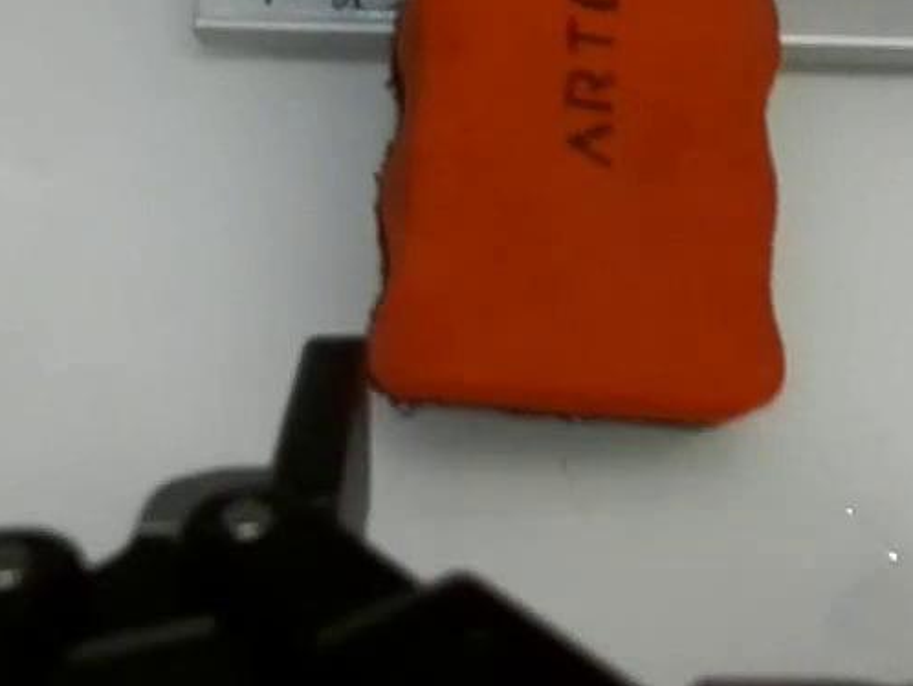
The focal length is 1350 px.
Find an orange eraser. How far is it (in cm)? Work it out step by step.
Position in the image: (589, 54)
Endpoints: (398, 40), (775, 67)
Apparent size = √((775 - 398)² + (67 - 40)²) = 378 px
True size ≈ 5.3 cm
Depth = focal length · true size / apparent size = 1350 · 5.3 / 378 = 18.9 cm
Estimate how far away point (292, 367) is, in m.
0.213
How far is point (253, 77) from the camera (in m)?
0.237
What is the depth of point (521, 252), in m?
0.179
